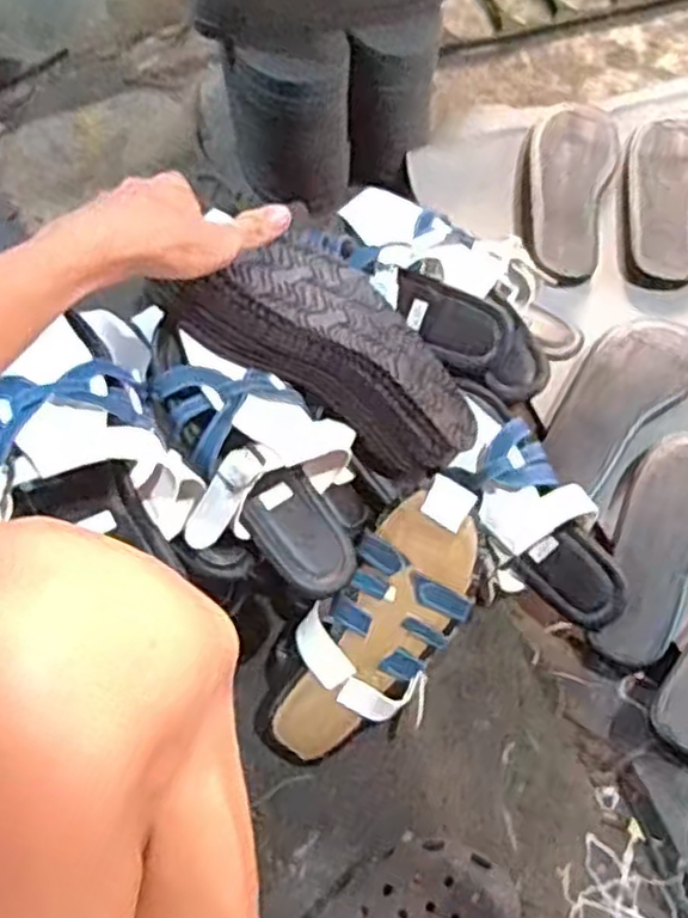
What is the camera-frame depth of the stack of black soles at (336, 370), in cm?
64.3
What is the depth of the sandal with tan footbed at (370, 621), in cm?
65.1
